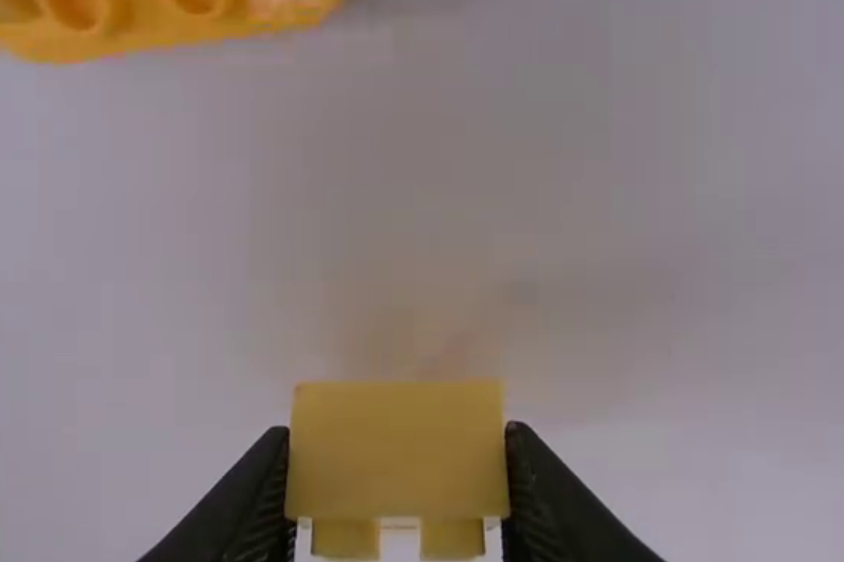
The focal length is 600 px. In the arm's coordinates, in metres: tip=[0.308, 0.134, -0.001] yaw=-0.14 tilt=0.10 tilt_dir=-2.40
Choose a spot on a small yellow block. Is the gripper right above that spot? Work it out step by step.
Small yellow block: pixel (396, 477)
Spot straight below the gripper: (398, 458)
Error right in the image ≈ 0.000 m
Error up in the image ≈ 0.004 m
Image right, in the arm's axes = (cos(yaw), sin(yaw)) = (cos(-0.14), sin(-0.14)) = (0.990, -0.140)
Image up, in the arm's axes = (-sin(yaw), cos(yaw)) = (0.140, 0.990)
Move = error right × image right + error up × image up = 0.000 × (0.990, -0.140) + 0.004 × (0.140, 0.990) = (0.001, 0.004) m
New position = tip + move = (0.308, 0.134) + (0.001, 0.004) = (0.309, 0.138) m
Length of the move = √(0.001² + 0.004²) = 0.004 m
Lined up (within 0.02 m)? 0.004 < 0.02, so yes
